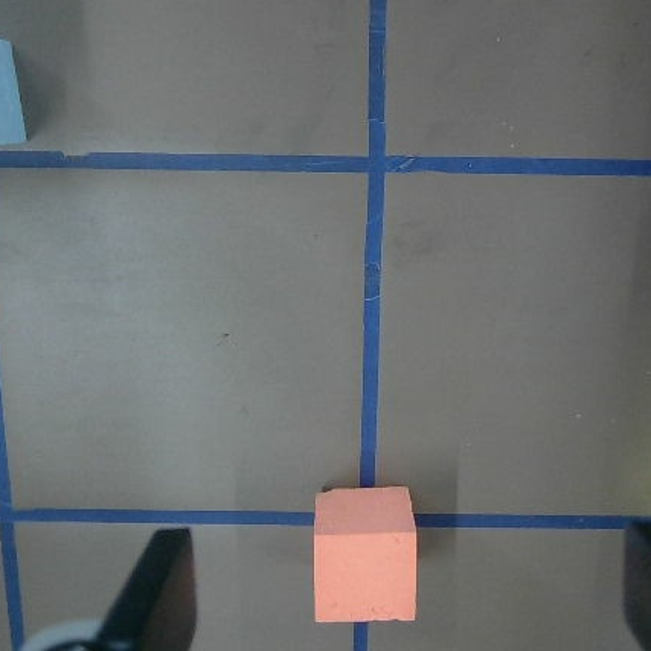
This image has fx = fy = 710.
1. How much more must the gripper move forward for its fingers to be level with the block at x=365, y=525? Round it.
About 25 centimeters.
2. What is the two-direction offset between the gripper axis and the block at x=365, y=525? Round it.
Left 1 centimeter / down 11 centimeters.
